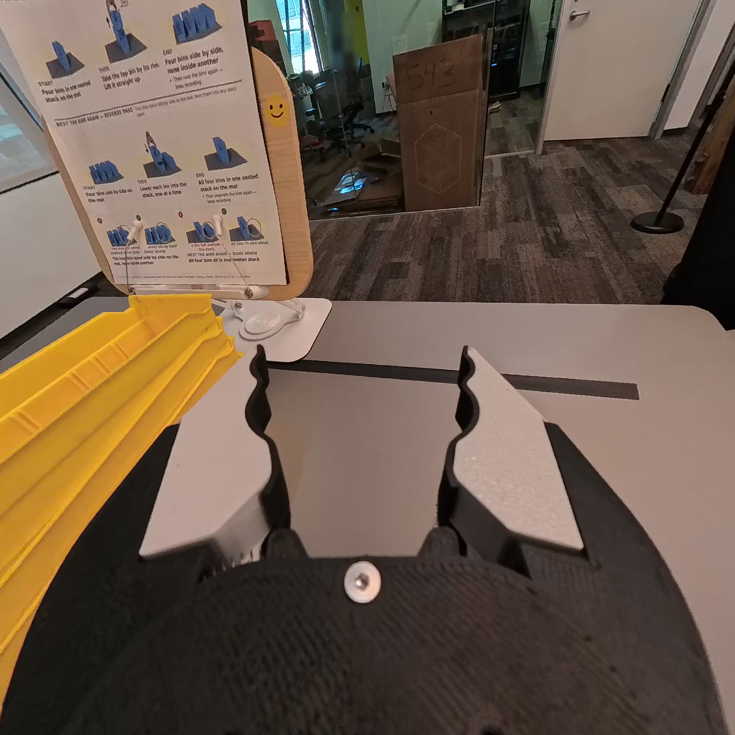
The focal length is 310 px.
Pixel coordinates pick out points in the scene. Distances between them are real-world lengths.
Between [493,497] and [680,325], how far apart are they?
1.730ft

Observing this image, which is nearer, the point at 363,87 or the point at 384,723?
the point at 384,723

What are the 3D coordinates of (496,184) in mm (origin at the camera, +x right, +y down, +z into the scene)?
(1132, -1606, 2710)

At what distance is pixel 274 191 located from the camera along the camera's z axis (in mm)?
328

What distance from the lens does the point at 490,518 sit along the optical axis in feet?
0.209

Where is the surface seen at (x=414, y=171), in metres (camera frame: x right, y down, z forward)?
(0.357, -1.501, 2.365)

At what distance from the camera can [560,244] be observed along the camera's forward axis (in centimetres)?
188.0

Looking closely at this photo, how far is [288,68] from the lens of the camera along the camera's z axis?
4.616 m

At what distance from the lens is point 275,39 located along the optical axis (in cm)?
404.7

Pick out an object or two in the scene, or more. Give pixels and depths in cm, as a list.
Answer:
- instruction sheet (159, 139): 33.7 cm
- brown cardboard box (437, 119): 210.3 cm
- carpeted floor (517, 238): 201.9 cm
- grey table (517, 338): 44.3 cm
- dark strip (557, 386): 37.8 cm
- yellow bins (99, 397): 21.3 cm

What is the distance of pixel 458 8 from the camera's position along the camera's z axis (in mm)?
4327

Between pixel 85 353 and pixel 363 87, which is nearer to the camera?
pixel 85 353

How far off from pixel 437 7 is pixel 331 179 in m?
3.238

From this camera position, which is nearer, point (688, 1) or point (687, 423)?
point (687, 423)

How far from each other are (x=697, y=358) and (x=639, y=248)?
1.863m

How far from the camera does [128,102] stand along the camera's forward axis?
328 mm

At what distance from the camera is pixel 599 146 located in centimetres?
291.4

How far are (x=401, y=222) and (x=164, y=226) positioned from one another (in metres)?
2.400
